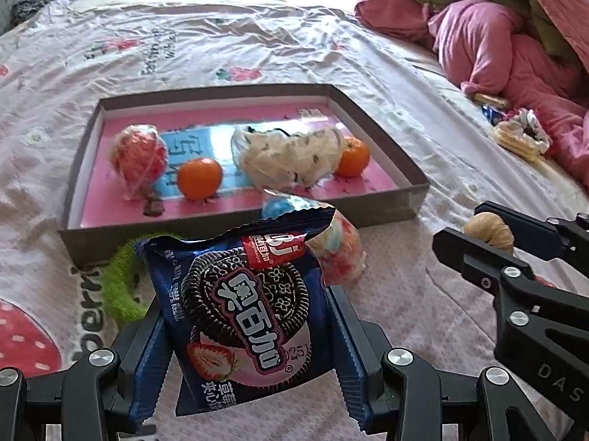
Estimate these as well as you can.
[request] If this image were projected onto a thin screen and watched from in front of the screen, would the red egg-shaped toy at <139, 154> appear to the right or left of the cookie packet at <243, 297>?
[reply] left
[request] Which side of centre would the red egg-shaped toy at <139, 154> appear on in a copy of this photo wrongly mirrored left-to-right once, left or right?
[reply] right
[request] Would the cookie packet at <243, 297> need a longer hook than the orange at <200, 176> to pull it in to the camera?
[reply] no
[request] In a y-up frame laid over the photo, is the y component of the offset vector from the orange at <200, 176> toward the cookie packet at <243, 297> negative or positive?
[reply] negative
